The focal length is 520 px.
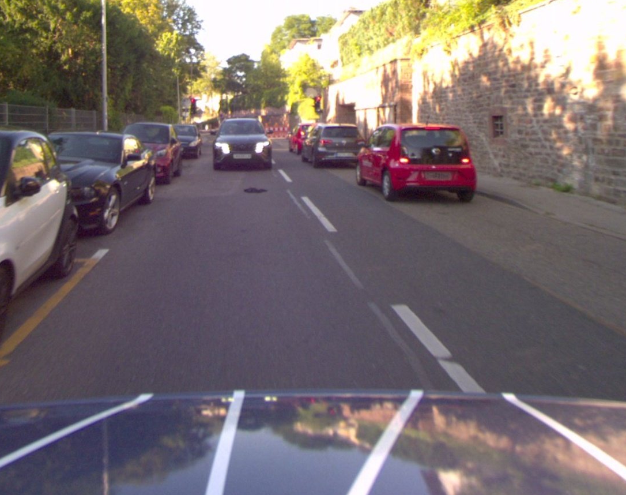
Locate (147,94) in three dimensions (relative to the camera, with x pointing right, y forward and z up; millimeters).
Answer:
(-9541, 28049, 8528)

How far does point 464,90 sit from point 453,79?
0.72 m

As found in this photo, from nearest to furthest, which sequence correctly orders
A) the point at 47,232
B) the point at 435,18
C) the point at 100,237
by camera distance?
1. the point at 47,232
2. the point at 100,237
3. the point at 435,18

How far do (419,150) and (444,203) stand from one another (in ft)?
5.93

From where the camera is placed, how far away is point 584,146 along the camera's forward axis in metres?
10.2

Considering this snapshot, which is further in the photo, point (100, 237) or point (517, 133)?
point (517, 133)

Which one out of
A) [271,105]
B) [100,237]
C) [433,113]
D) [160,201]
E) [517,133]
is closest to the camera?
[100,237]

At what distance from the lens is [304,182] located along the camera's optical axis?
13.8 meters

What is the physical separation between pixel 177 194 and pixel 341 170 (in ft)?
21.8

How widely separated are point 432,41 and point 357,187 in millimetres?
7132

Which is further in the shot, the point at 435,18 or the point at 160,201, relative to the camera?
the point at 435,18

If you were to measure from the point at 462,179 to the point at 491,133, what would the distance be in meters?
4.59

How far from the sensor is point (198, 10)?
60.8 meters

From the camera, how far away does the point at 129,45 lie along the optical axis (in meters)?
19.8

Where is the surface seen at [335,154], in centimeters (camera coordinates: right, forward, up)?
(61, 1633, 289)

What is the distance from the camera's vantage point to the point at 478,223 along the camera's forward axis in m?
9.13

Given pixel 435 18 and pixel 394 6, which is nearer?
pixel 435 18

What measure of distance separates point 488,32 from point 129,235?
1003 cm

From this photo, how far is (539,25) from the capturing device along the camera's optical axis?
10893mm

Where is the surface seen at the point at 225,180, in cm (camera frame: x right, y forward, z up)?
(-256, 1467, 189)

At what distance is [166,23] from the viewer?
5382 cm

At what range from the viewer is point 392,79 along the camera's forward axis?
2145 cm

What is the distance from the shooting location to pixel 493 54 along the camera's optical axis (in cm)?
1282
